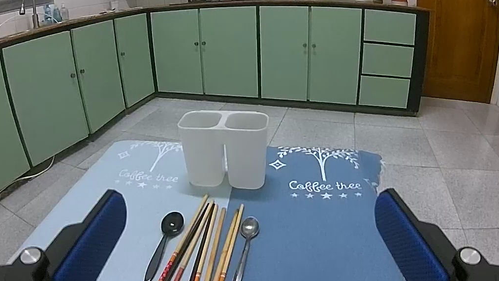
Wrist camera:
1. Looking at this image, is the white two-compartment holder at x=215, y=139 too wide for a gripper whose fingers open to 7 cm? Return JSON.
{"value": true}
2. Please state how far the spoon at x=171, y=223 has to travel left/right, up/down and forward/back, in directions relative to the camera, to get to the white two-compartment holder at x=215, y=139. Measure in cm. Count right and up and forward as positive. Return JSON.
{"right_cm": 6.4, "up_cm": 12.7, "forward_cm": 6.7}
